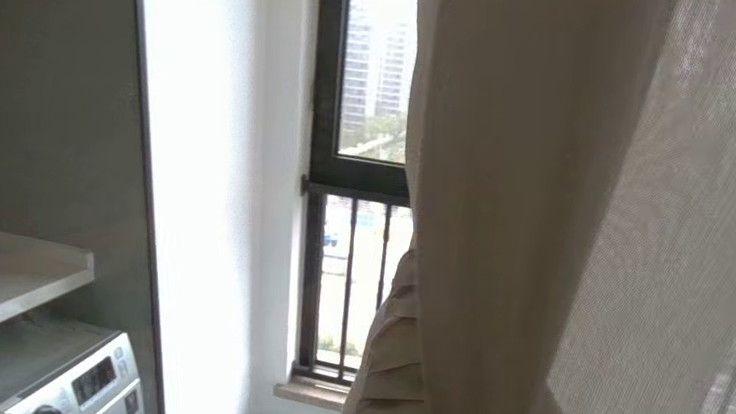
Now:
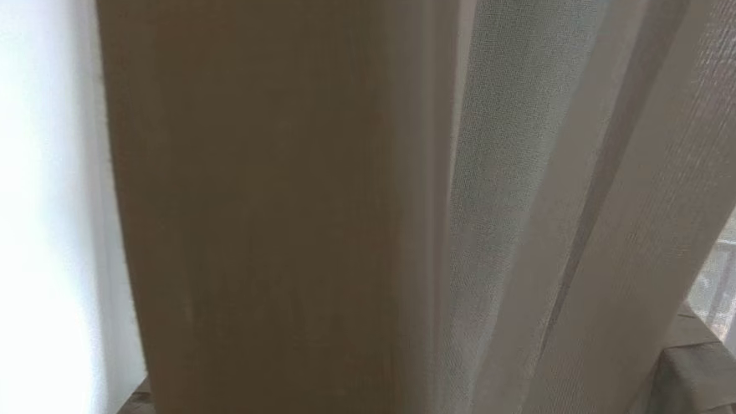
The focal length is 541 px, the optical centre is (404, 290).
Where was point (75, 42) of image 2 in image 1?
[251, 55]
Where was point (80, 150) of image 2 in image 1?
[247, 157]
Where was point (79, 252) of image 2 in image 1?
[239, 251]
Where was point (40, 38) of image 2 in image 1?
[224, 52]
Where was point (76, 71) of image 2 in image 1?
[249, 83]
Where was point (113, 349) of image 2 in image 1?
[259, 344]
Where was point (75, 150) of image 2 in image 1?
[243, 156]
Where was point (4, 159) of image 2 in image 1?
[187, 163]
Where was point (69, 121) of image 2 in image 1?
[241, 129]
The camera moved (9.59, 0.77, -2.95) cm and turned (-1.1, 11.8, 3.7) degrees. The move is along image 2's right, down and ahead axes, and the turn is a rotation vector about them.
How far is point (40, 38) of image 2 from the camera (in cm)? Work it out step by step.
Match in image 1: (224, 52)
Lens distortion: too large to triangulate
Depth by eye ≈ 127.0 cm
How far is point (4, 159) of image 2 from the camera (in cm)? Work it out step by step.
Match in image 1: (187, 163)
Lens distortion: too large to triangulate
Depth by eye ≈ 120.3 cm
